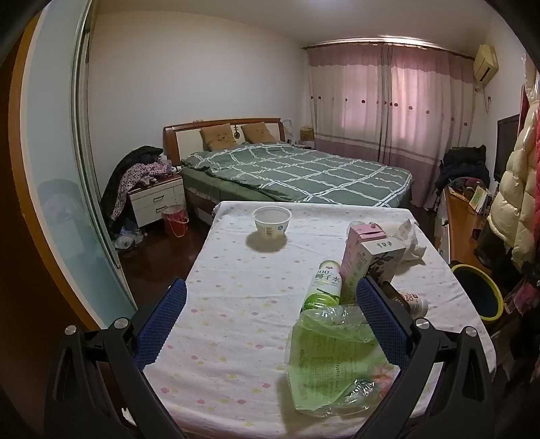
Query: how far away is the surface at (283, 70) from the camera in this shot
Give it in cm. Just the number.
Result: 284.2
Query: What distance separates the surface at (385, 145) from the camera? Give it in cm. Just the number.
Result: 266.2
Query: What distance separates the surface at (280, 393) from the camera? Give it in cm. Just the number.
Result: 19.0
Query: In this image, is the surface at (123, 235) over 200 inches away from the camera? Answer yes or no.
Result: No
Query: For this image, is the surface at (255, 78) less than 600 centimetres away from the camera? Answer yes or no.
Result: Yes
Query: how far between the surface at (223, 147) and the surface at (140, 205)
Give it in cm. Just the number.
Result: 119.1
